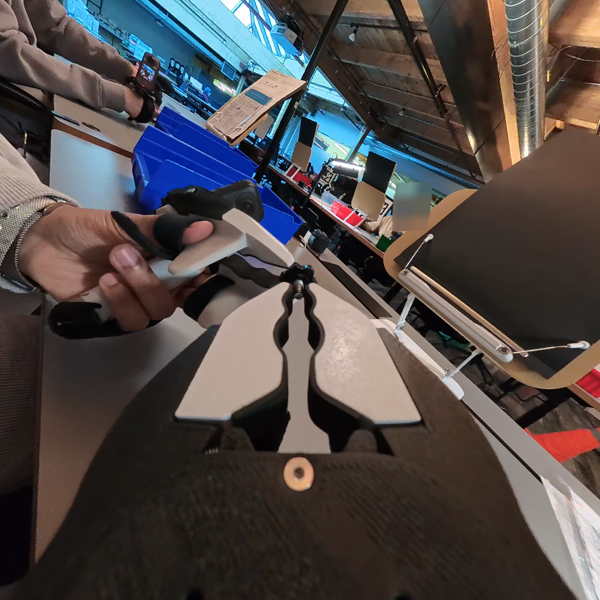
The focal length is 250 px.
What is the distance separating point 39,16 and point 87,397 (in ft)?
3.700

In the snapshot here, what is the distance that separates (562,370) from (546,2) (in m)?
3.230

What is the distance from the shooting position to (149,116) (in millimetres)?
836

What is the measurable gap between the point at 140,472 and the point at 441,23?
353.1cm

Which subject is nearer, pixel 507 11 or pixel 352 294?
pixel 352 294

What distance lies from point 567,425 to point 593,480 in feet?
3.347

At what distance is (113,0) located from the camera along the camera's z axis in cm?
415.4

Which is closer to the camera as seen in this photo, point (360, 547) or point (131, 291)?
point (360, 547)

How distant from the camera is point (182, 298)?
0.642ft

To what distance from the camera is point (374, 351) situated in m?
0.086

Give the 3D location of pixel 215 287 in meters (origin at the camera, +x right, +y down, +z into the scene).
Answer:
(-0.065, -0.009, 0.194)

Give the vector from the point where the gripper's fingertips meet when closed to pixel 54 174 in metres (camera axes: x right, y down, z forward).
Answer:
(-0.355, -0.175, 0.220)

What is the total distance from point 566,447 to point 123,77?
3.624m

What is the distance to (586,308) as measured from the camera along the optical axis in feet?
1.154

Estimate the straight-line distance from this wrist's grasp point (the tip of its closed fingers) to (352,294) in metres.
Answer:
0.555

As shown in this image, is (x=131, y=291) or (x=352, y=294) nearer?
(x=131, y=291)

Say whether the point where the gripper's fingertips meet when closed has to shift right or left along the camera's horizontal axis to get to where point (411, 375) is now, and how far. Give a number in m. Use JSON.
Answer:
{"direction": "right", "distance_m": 0.035}

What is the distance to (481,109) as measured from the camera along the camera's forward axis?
344.0 cm

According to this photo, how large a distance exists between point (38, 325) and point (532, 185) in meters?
0.760

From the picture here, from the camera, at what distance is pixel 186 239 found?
156 millimetres

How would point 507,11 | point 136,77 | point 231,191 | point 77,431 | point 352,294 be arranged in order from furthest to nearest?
point 507,11 → point 136,77 → point 352,294 → point 231,191 → point 77,431

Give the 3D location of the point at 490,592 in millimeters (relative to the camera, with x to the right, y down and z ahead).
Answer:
(29, 44, 38)

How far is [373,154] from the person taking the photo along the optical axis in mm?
1981

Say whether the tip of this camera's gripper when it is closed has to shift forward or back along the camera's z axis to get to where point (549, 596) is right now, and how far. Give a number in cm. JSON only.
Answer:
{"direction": "back", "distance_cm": 10.6}

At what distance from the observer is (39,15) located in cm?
68.2

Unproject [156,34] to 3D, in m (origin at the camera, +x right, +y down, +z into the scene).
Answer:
(-2.600, -4.801, 4.548)

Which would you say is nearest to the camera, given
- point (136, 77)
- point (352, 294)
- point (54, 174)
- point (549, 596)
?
point (549, 596)
